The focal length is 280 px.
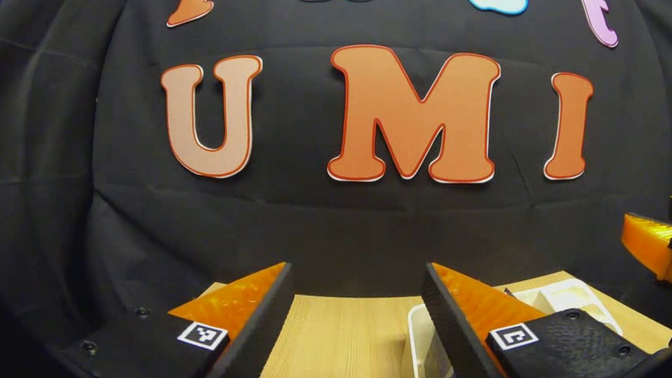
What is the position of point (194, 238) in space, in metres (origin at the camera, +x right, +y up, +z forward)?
(-0.408, -0.173, 0.706)

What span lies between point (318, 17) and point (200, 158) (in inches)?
19.03

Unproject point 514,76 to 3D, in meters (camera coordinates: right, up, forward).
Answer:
(0.412, 0.284, 0.476)

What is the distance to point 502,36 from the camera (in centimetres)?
44.7

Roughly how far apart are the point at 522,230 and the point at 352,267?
1.494 feet

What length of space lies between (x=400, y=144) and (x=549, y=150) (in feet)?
1.31

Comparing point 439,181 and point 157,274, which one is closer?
point 439,181

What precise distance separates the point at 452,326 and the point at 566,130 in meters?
0.71

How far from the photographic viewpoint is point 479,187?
1.846 feet

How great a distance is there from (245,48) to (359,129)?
35.6 centimetres

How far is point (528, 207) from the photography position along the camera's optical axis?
1.874ft

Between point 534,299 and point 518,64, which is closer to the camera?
point 534,299

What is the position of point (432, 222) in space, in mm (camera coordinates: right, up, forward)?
(219, -91, 596)

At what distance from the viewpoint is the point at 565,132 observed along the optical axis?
1.646ft

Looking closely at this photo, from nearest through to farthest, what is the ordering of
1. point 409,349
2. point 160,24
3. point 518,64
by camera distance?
point 409,349 → point 518,64 → point 160,24

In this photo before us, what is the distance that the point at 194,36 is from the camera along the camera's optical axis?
55.2 cm

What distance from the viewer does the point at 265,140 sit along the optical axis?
586mm

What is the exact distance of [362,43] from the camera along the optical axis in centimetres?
50.1

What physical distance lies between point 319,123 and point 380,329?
1.815 ft

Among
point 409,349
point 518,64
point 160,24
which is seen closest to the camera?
point 409,349

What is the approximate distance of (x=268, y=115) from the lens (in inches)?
22.43

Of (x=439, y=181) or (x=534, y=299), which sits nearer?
(x=534, y=299)

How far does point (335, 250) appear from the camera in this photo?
65.1 cm
